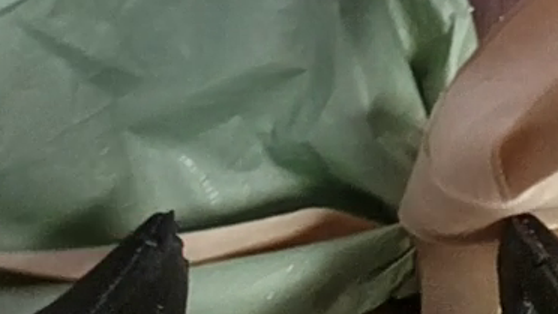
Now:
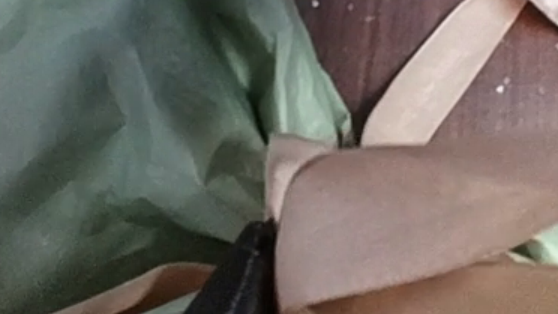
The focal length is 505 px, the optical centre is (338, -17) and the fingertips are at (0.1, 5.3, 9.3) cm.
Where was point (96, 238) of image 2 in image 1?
[245, 172]
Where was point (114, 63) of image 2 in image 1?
[310, 13]
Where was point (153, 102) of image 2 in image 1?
[343, 56]
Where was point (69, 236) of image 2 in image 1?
[220, 166]
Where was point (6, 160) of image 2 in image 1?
[179, 83]
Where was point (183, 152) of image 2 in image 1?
[359, 107]
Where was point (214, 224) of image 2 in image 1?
[369, 178]
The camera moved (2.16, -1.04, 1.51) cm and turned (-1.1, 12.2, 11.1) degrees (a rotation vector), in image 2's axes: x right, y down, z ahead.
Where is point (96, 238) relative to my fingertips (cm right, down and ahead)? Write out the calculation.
Same point in image 1: (245, 172)
Lens distortion: too large to triangulate
Estimated depth ≈ 12.0 cm
Right of the camera ≈ -6.9 cm
Down from the camera ≈ 7.2 cm
From the fingertips = (right, down, depth) − fingertips = (-6.9, 7.2, 12.0) − (0.1, 5.3, 9.3) = (-7.0, 1.9, 2.7) cm
Between the fingers? no
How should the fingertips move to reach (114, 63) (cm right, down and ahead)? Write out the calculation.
Same point in image 1: (310, 13)
Lens distortion: too large to triangulate
Estimated depth ≈ 11.6 cm
Right of the camera ≈ -5.5 cm
Down from the camera ≈ 2.0 cm
From the fingertips = (right, down, depth) − fingertips = (-5.5, 2.0, 11.6) − (0.1, 5.3, 9.3) = (-5.6, -3.3, 2.3) cm
Between the fingers? no
